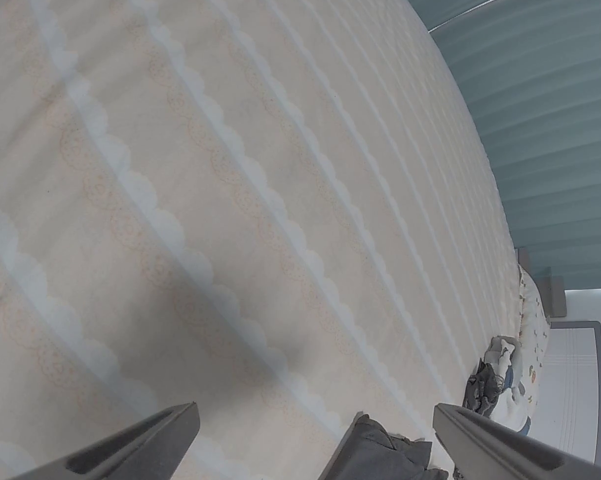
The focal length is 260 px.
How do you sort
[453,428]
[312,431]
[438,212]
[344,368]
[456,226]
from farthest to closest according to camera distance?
[456,226] > [438,212] > [344,368] > [312,431] > [453,428]

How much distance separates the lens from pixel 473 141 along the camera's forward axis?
2.611 feet

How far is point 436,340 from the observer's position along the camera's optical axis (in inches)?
12.91

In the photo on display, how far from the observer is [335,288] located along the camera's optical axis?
219 mm

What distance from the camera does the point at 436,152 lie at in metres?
0.46

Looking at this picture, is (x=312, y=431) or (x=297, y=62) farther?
(x=297, y=62)

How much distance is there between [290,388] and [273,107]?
0.23m

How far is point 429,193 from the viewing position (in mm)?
392

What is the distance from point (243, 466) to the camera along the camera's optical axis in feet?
0.43

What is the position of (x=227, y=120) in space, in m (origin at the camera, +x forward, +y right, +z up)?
(0.186, -0.055, 0.091)

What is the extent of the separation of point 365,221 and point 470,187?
0.52 m

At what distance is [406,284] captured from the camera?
0.974ft

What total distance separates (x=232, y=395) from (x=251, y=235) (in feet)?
0.36

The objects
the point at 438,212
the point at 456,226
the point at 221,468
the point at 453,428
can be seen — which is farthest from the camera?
the point at 456,226

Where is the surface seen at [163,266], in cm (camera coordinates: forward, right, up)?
(13.9, -8.0, -1.3)

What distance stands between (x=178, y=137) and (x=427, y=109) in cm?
51.7

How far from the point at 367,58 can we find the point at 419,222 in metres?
0.27

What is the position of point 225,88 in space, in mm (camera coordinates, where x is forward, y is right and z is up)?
(190, -60, 122)

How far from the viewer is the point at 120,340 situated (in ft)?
0.38

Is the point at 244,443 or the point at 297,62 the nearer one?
the point at 244,443

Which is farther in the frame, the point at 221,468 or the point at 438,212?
the point at 438,212

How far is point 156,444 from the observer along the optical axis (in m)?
0.06

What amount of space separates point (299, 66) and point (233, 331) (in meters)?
0.26
